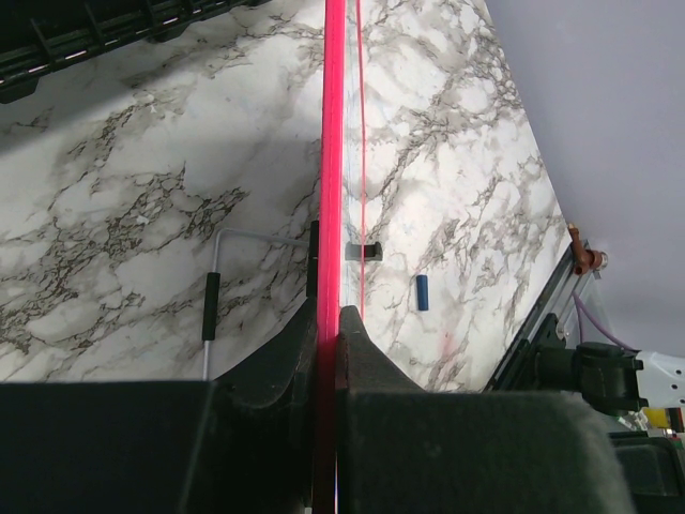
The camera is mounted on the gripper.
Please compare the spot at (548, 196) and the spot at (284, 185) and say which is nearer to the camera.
the spot at (284, 185)
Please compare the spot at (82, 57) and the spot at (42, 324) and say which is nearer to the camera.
the spot at (82, 57)
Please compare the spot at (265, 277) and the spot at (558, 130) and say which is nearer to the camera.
the spot at (265, 277)
